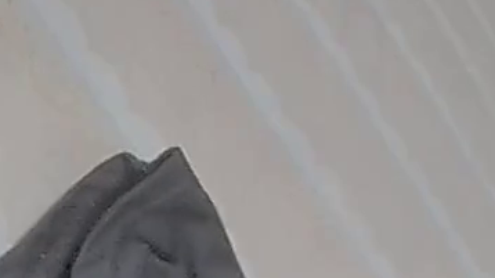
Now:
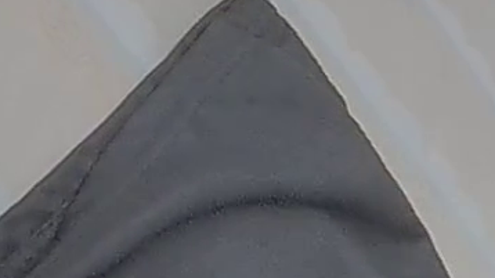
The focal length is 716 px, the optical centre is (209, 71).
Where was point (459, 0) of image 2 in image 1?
[343, 162]
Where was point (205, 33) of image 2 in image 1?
[54, 220]
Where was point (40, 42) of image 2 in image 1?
out of view
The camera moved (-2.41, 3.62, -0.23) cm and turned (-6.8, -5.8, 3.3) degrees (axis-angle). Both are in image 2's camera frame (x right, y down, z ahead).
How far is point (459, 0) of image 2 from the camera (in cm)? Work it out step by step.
Same point in image 1: (343, 162)
Lens distortion: too large to triangulate
Depth ≈ 36.7 cm
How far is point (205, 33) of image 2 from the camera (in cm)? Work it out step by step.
Same point in image 1: (54, 220)
Lens distortion: small
Corrected for the turn = (54, 220) rotated by (6.8, 5.8, -3.3) degrees = (137, 138)
Shift in y = 138 − 33 = 105 px
Pixels from centre = 138 − 71 = 67 px
Depth = (focal length × move down − pixels from centre × move ahead) / shift = (716 × 3.62 − 67 × (-0.23)) / 105 = (2591.92 − (-15.41)) / 105 = 2607.33 / 105 = 24.8 cm
